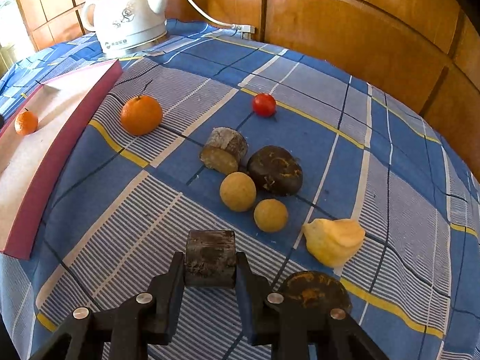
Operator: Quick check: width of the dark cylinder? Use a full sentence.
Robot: Side to side, the width of the dark cylinder is about 27 mm.
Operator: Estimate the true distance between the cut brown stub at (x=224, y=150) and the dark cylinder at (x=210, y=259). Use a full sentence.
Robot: The cut brown stub and the dark cylinder sit about 79 mm from each other.
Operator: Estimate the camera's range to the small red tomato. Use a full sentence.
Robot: The distance from the camera to the small red tomato is 195 mm.
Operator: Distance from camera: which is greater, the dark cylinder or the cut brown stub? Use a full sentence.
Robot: When the dark cylinder and the cut brown stub are compared by camera distance, the farther is the cut brown stub.
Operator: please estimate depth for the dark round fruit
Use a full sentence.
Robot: The picture puts the dark round fruit at a depth of 145 mm.
